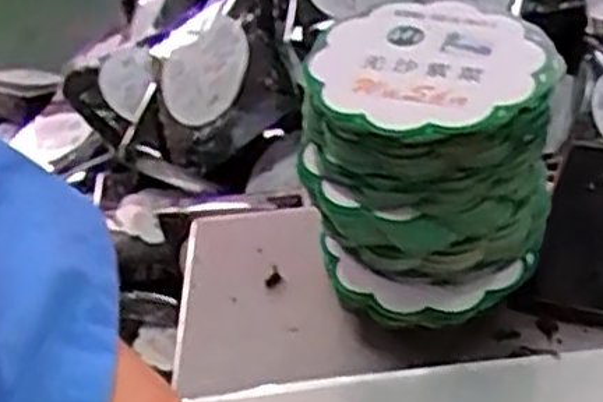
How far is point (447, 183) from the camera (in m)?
0.475
